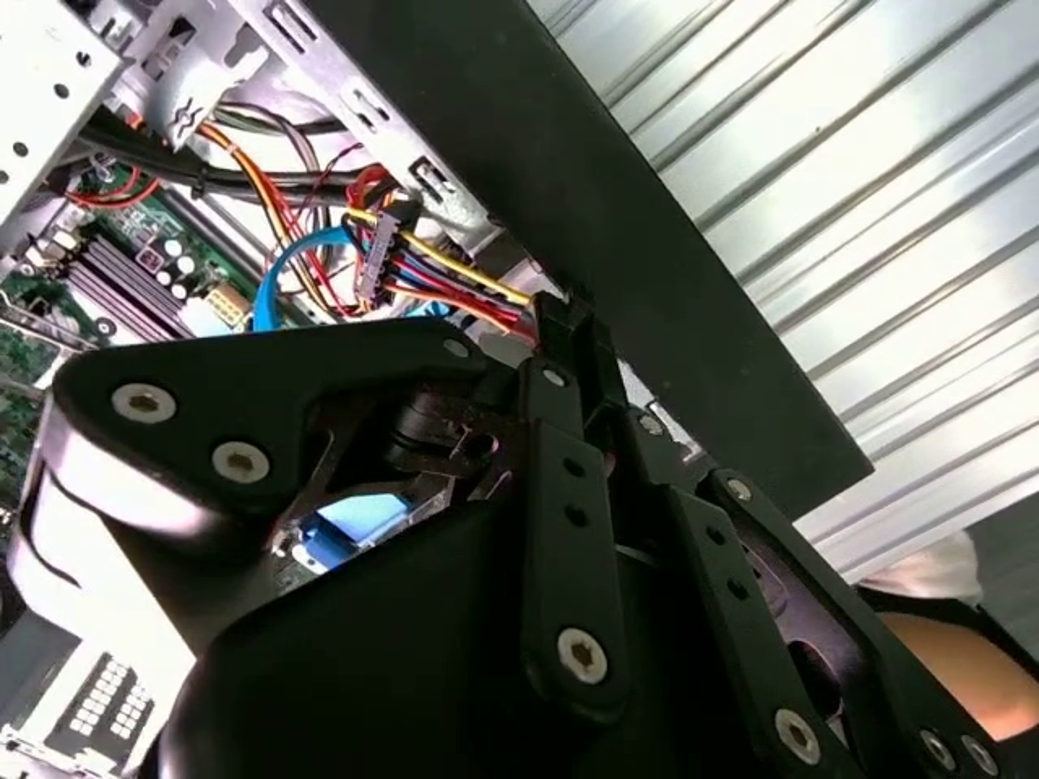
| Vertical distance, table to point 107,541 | 27.8 centimetres |
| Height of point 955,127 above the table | 0.0 centimetres |
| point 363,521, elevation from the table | 15.9 centimetres |
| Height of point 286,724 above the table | 29.8 centimetres |
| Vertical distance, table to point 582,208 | 17.5 centimetres |
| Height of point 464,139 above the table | 17.5 centimetres |
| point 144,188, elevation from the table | 3.2 centimetres |
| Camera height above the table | 33.0 centimetres |
